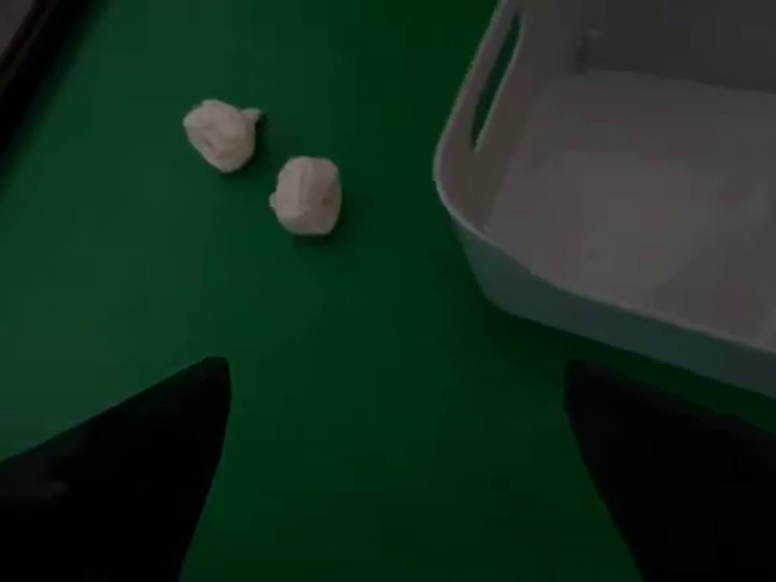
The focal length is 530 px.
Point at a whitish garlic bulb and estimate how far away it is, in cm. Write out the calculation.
Location: (219, 126)
Edge pixels: (184, 128), (254, 144)
Size in the image = sqrt((254 - 184)^2 + (144 - 128)^2) = 72 px
Actual size ≈ 3.5 cm
Distance = focal length * actual size / size in the image = 530 * 3.5 / 72 = 25.8 cm
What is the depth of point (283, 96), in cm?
29.2
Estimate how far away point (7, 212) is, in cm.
31.5
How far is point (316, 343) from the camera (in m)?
0.240
